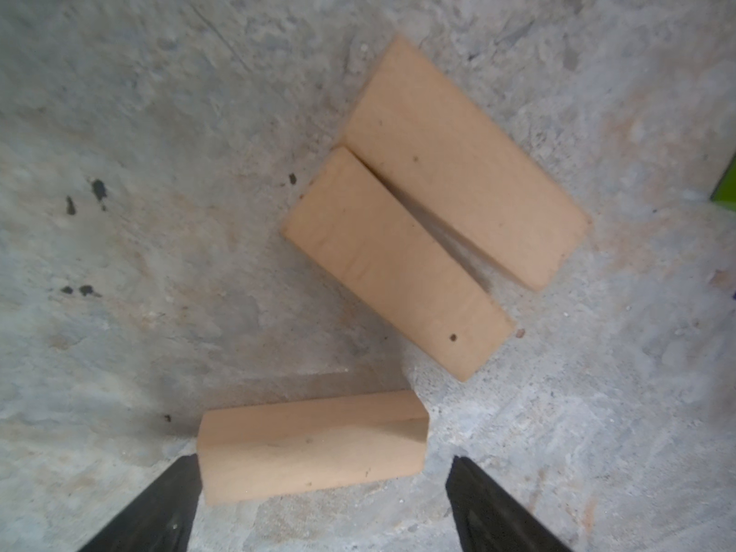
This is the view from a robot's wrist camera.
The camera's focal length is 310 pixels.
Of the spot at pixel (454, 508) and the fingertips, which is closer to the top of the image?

the fingertips

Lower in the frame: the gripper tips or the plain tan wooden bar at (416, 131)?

the gripper tips

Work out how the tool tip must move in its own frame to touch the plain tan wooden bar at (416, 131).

right 2.3 cm, up 8.7 cm, forward 2.1 cm

